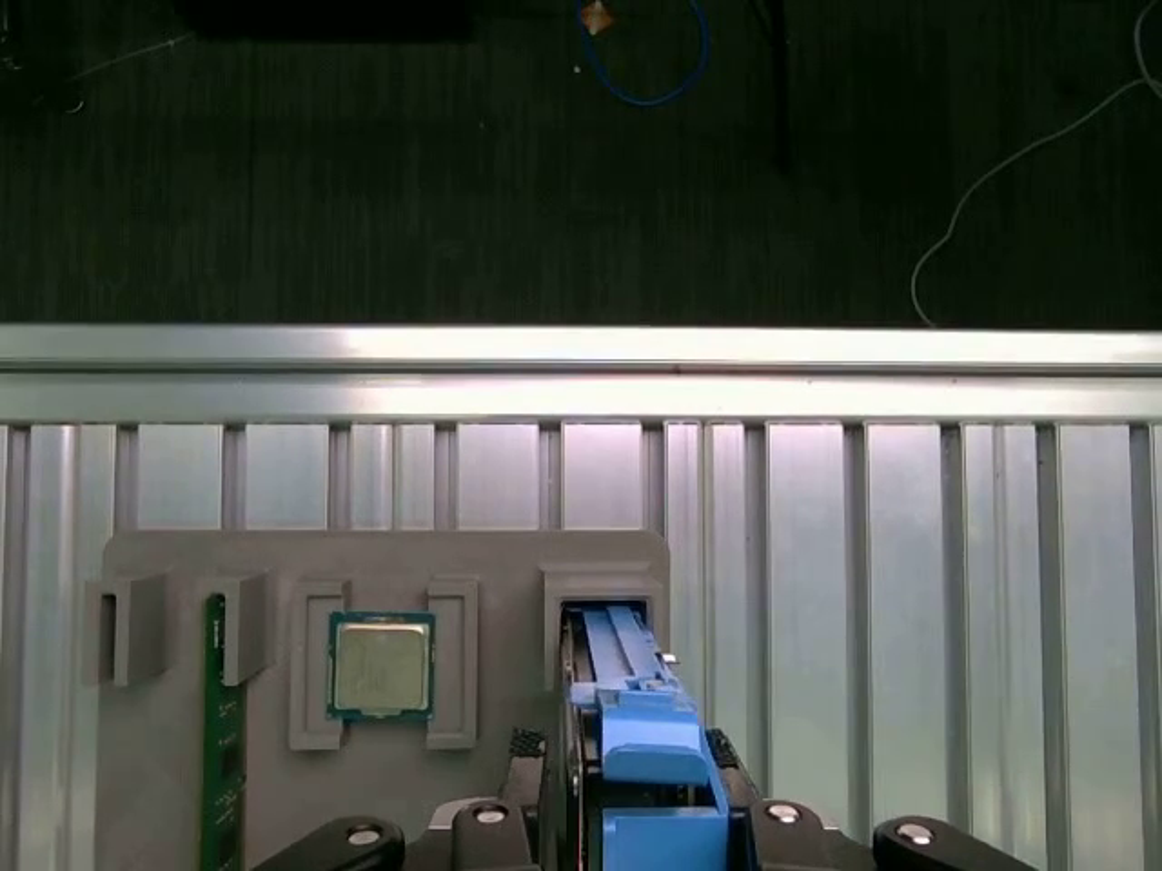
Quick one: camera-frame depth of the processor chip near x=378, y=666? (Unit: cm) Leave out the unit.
24.8
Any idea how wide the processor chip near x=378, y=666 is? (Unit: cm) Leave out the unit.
3.6
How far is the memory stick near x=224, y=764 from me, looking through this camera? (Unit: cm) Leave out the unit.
24.1
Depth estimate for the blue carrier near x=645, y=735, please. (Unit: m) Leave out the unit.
0.128
